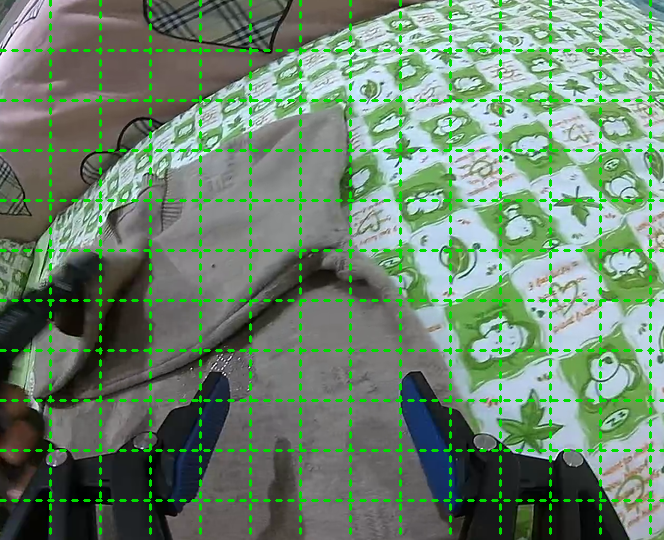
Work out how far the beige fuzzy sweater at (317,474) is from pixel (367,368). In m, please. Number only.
0.058
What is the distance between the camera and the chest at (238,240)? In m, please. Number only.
0.242
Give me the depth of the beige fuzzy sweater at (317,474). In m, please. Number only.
0.133
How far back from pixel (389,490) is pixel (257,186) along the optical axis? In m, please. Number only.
0.149
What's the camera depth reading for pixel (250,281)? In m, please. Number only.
0.201
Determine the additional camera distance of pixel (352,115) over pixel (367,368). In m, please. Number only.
0.117
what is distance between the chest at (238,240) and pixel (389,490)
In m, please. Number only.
0.198
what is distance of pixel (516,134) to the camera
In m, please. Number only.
0.180
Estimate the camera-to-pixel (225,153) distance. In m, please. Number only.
0.297
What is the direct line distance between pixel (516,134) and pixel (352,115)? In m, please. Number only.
0.145
